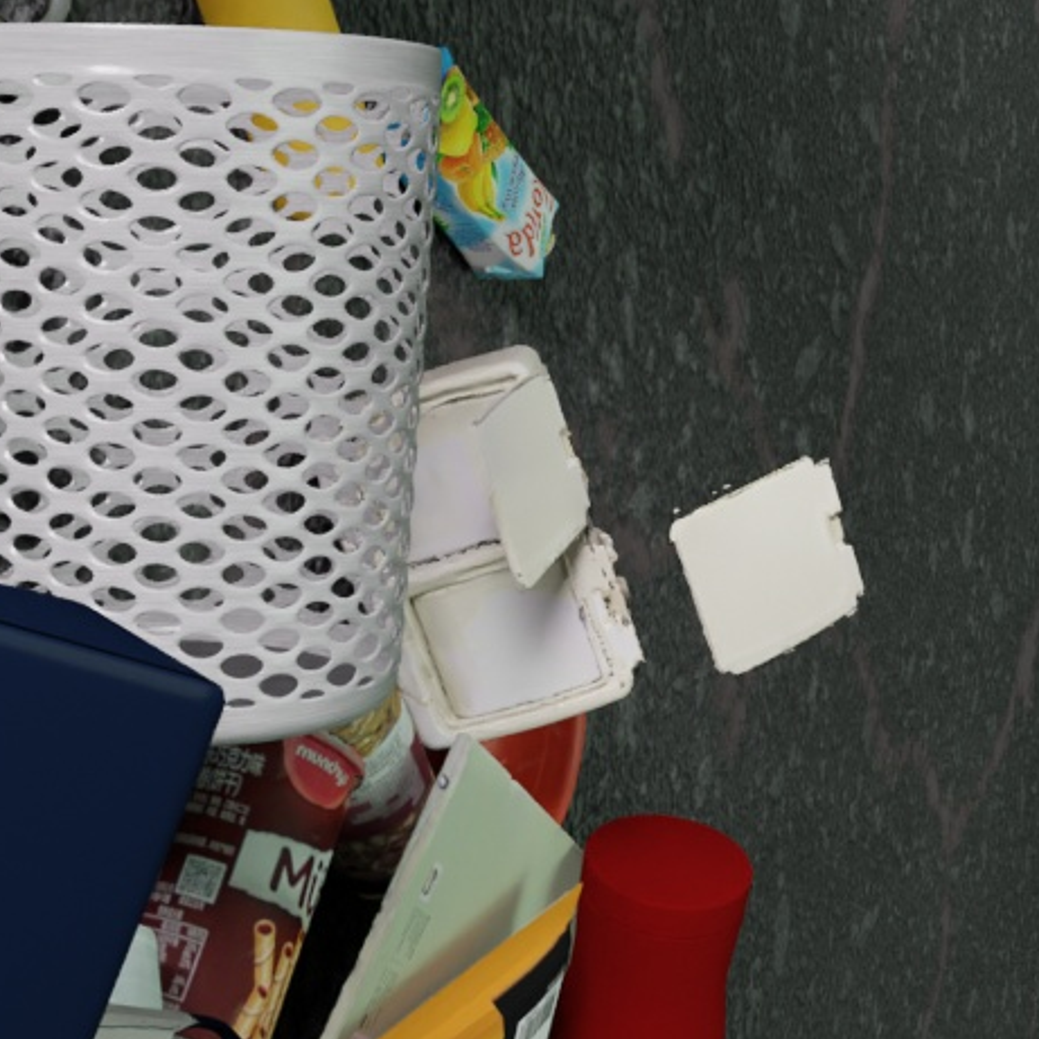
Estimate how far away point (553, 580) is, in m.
0.71
